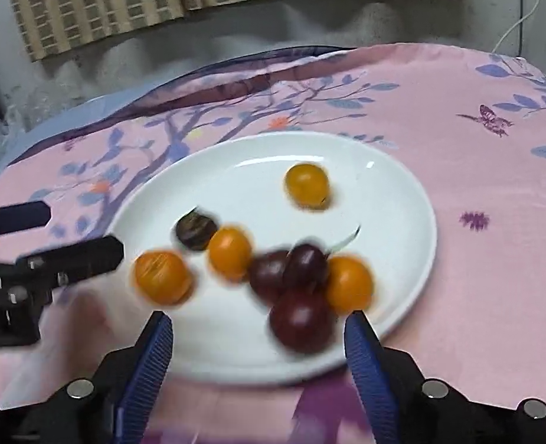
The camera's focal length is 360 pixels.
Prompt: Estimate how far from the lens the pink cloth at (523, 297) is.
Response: ~20.3 cm

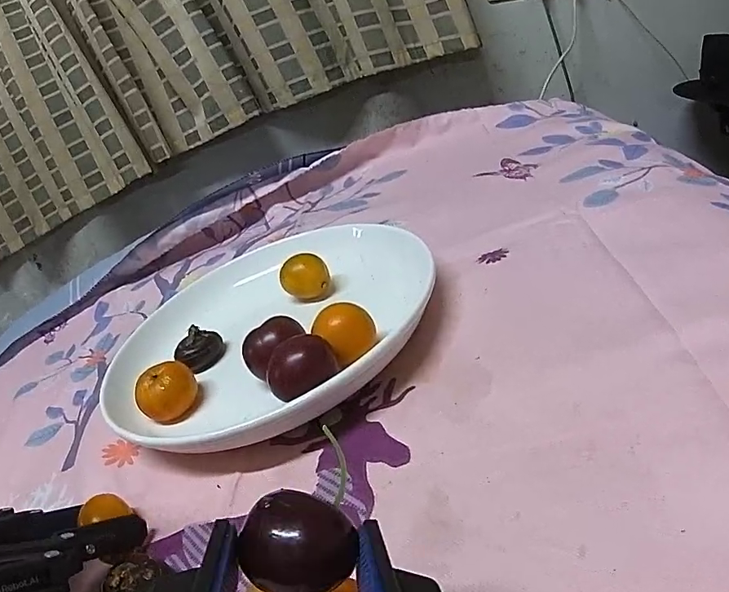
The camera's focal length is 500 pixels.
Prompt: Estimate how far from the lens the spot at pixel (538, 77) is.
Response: ~106.5 cm

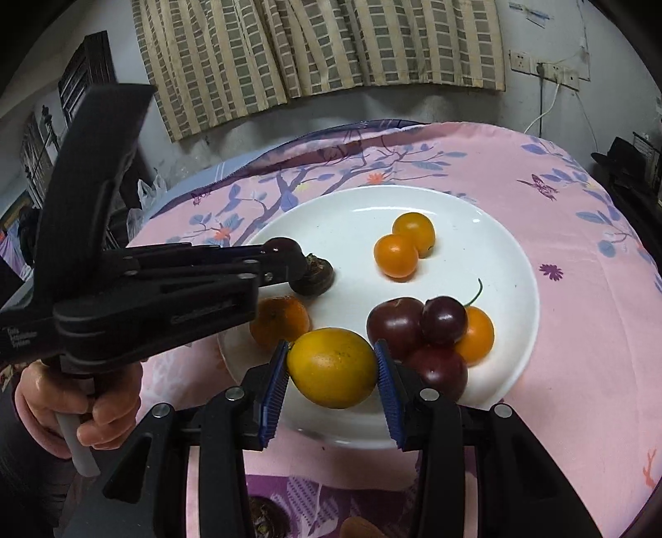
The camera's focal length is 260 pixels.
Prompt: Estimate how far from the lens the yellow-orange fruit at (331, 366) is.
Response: ~9.9 cm

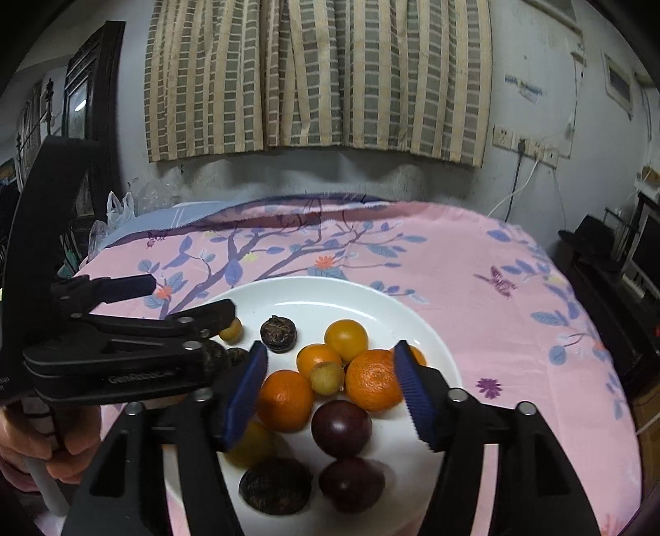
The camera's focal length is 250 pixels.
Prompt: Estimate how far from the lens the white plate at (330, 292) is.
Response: ~27.1 cm

